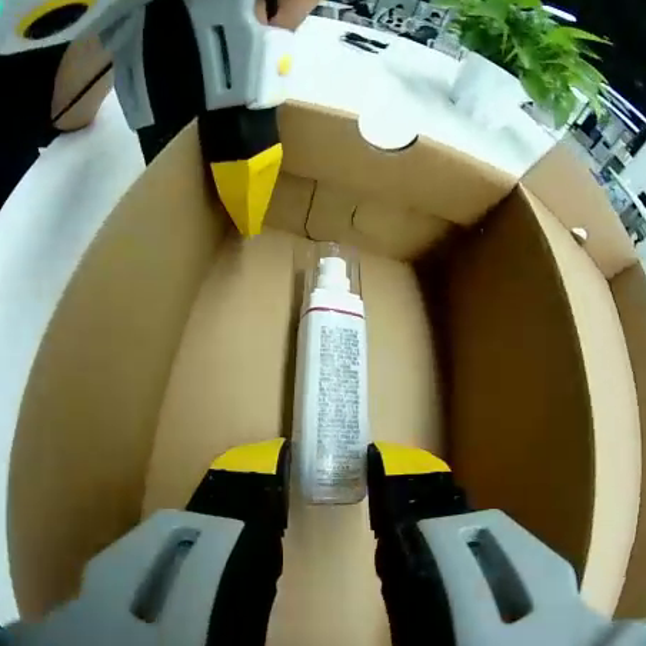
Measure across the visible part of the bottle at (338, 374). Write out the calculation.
Real size ≈ 3.1 cm
Opposite edges: (296, 374), (366, 374)
Apparent size = 366 − 296 = 70 px
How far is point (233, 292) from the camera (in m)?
0.158
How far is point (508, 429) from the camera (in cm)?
10.5
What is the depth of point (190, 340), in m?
0.140
